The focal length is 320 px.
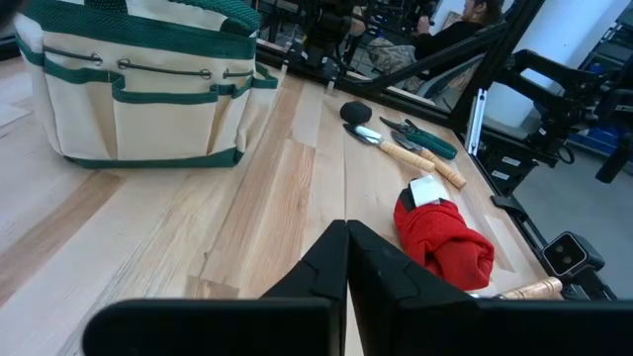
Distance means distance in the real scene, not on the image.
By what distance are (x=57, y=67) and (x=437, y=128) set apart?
0.715 meters

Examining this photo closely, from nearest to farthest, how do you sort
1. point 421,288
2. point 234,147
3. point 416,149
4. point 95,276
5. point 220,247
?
1. point 421,288
2. point 95,276
3. point 220,247
4. point 234,147
5. point 416,149

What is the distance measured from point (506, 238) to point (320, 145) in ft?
1.012

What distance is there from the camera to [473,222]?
47.3 centimetres

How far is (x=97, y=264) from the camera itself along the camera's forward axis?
0.799 ft

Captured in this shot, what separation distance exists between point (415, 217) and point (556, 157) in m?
0.675

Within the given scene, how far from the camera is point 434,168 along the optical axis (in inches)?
22.84

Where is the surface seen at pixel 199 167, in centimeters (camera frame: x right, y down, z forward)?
(-13.9, -1.5, 37.3)

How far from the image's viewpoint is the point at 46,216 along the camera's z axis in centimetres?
26.2

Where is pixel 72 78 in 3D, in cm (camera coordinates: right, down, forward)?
(-19.7, -8.2, 25.4)

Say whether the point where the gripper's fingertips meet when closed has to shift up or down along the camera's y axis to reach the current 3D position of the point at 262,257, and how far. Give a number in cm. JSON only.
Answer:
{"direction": "down", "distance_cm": 5.3}

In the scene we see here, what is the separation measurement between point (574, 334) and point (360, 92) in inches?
30.48

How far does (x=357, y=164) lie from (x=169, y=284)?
32.4 cm

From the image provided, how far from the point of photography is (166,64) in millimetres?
272

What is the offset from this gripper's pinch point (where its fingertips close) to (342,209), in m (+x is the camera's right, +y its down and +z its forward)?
(0.020, 0.016, 0.288)

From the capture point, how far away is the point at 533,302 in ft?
0.117

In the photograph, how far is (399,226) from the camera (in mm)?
376

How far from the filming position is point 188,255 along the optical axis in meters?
0.276

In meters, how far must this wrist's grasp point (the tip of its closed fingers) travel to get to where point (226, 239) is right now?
0.220

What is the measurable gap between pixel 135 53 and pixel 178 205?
141 millimetres

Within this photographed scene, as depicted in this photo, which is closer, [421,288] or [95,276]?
[421,288]

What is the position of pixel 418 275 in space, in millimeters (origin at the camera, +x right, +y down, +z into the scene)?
(21, 20, 67)

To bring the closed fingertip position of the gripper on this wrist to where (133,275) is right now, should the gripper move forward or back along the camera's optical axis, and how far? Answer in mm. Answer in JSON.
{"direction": "forward", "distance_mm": 136}

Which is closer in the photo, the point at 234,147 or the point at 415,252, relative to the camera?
the point at 415,252

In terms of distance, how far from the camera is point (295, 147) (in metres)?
0.481

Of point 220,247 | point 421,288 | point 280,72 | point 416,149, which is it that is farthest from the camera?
point 280,72

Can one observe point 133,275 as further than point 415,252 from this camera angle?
No
